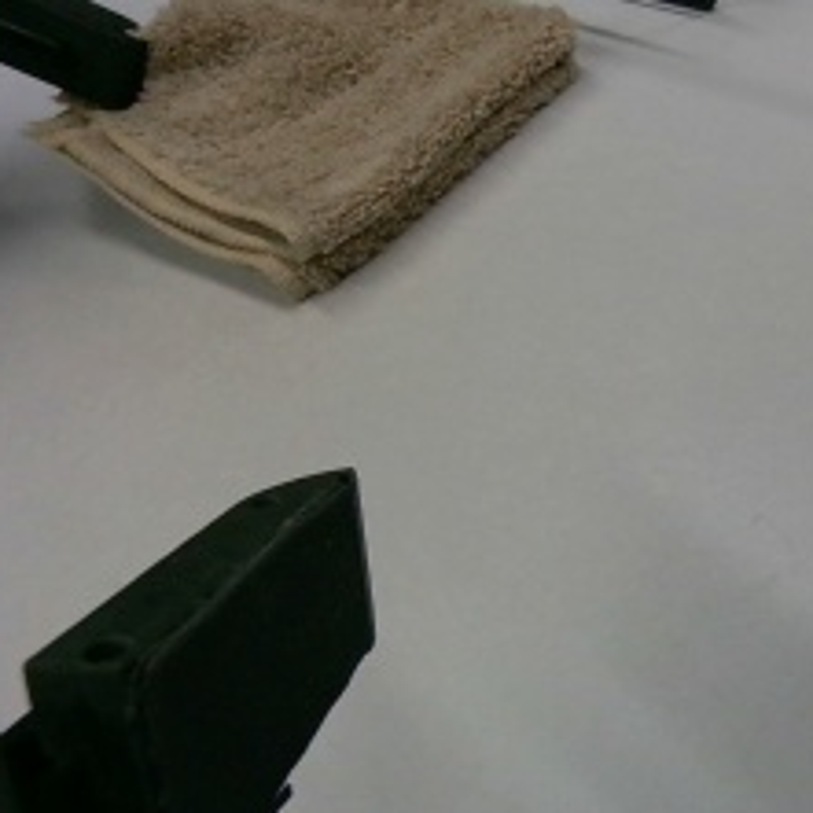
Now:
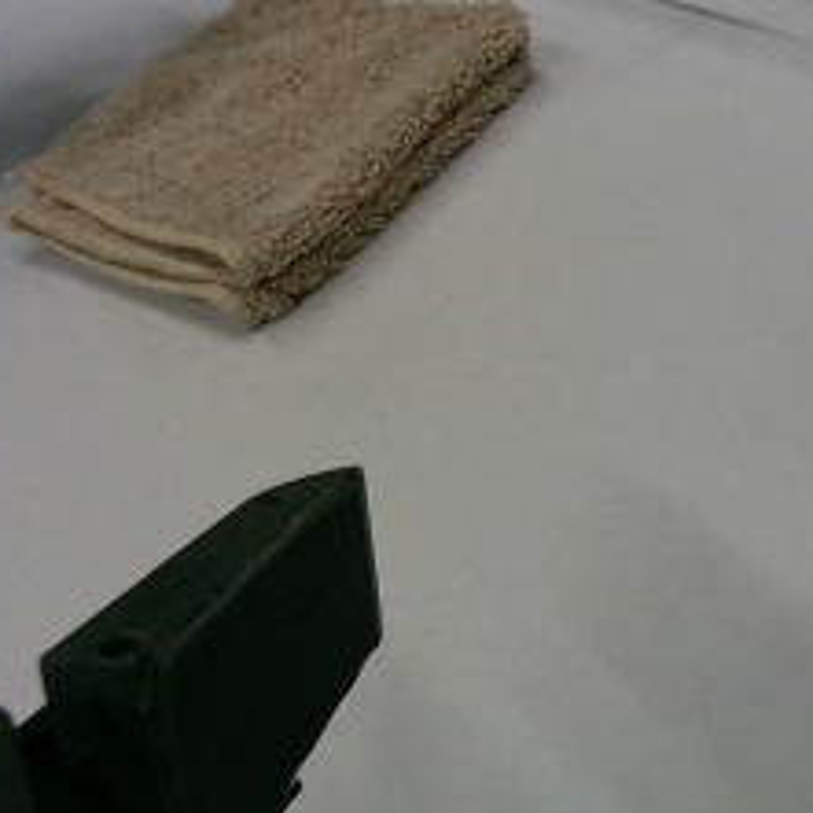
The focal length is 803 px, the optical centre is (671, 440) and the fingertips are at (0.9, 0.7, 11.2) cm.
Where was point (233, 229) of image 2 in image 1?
[293, 207]
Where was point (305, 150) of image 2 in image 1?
[361, 138]
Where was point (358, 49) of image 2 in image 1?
[413, 43]
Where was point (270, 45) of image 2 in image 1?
[328, 19]
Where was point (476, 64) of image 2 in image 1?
[526, 66]
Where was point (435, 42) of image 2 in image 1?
[488, 41]
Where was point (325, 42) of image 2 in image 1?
[381, 29]
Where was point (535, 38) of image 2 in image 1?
[578, 45]
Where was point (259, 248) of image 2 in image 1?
[317, 227]
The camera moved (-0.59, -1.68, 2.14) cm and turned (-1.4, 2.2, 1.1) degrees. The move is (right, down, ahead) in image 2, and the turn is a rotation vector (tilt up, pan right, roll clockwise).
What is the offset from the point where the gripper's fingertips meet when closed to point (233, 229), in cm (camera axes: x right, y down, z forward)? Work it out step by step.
Match in image 1: (293, 207)
Lens distortion: small
Without the rotation = (293, 207) rotated by (1.4, -2.2, -1.1) degrees = (247, 189)
Disparity in y = 189 - 229 = -40 px
Pixels from centre = 189 - 440 = -251 px
Depth = (focal length · move down - pixels from centre · move ahead) / disparity = (803 · (-1.68) - (-251) · 2.14) / (-40) = (-1349.04 - (-537.14)) / (-40) = -811.9 / (-40) = 20.3 cm
Right of the camera = (x - centre x) · depth / focal length = (233 - 671) · 20.3 / 803 = -11.1 cm
Down from the camera = (y - centre y) · depth / focal length = (229 - 440) · 20.3 / 803 = -5.3 cm
From the fingertips = (right, down, depth) - fingertips = (-11.1, -5.3, 20.3) - (0.9, 0.7, 11.2) = (-12.0, -6.0, 9.1) cm
If I closed now, would that point be between the fingertips? no
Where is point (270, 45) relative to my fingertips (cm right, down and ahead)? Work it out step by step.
Match in image 1: (328, 19)
Lens distortion: too large to triangulate
Depth ≈ 26.2 cm
Right of the camera ≈ -13.2 cm
Down from the camera ≈ -13.0 cm
From the fingertips = (right, down, depth) - fingertips = (-13.2, -13.0, 26.2) - (0.9, 0.7, 11.2) = (-14.1, -13.7, 15.0) cm
If I closed now, would that point be between the fingertips? no
